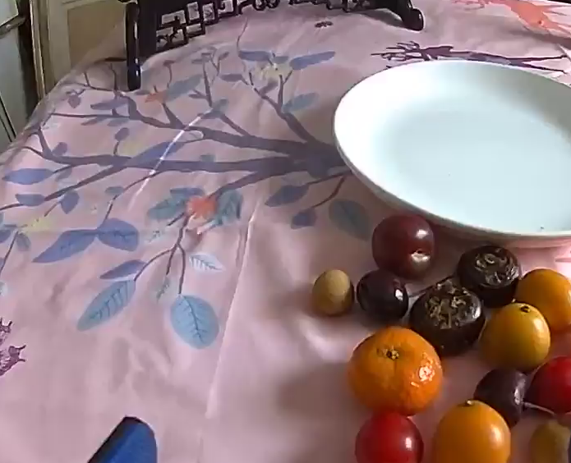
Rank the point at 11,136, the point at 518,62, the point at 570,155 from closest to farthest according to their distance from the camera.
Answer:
the point at 570,155 < the point at 518,62 < the point at 11,136

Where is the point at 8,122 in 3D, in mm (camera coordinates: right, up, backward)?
(-902, 362, -1434)

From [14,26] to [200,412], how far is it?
1562 millimetres

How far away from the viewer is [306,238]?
334mm

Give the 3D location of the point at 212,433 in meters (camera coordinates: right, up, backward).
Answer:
(-0.039, -0.099, -0.237)

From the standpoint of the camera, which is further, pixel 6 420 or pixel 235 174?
pixel 235 174

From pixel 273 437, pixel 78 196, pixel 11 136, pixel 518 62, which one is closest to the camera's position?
pixel 273 437

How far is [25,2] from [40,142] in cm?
123.5

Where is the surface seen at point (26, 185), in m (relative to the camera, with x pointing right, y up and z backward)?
(-0.249, 0.048, -0.438)

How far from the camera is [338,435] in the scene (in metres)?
0.228

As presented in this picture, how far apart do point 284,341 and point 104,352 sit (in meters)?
0.109

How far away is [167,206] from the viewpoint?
38.3cm

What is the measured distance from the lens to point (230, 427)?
0.239m

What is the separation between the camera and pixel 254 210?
1.183ft

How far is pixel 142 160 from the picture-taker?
443 mm

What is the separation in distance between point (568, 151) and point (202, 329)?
32.6 centimetres

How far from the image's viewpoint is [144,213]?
0.381 meters

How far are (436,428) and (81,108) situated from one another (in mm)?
515

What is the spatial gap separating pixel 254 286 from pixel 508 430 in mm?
171

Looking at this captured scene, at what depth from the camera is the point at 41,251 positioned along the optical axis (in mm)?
363

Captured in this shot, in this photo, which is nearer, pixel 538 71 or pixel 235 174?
pixel 235 174

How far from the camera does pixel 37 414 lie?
252 mm

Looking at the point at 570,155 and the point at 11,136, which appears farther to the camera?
the point at 11,136
